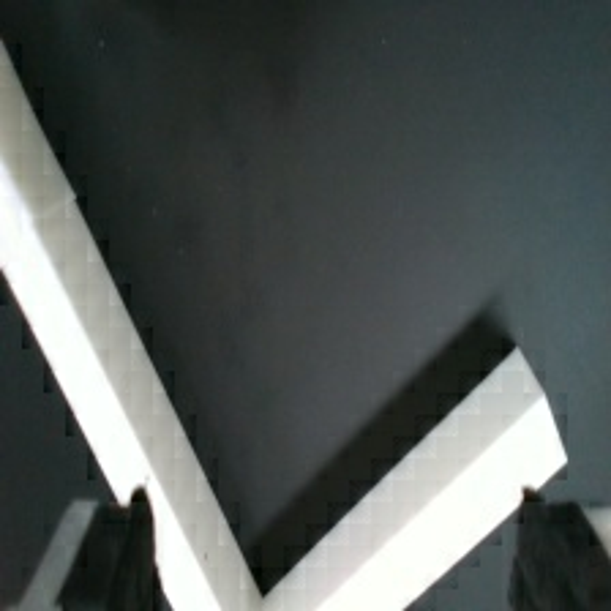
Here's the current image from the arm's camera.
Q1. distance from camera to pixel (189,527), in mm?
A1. Its depth is about 206 mm.

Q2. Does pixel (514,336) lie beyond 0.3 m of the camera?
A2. No.

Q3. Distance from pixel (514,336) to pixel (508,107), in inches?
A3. Just about 2.3 in.

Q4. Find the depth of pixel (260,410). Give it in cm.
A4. Roughly 21.9 cm from the viewpoint.

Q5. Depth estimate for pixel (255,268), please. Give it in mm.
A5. That's 207 mm.

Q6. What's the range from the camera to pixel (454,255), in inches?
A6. Depth: 7.8 in.

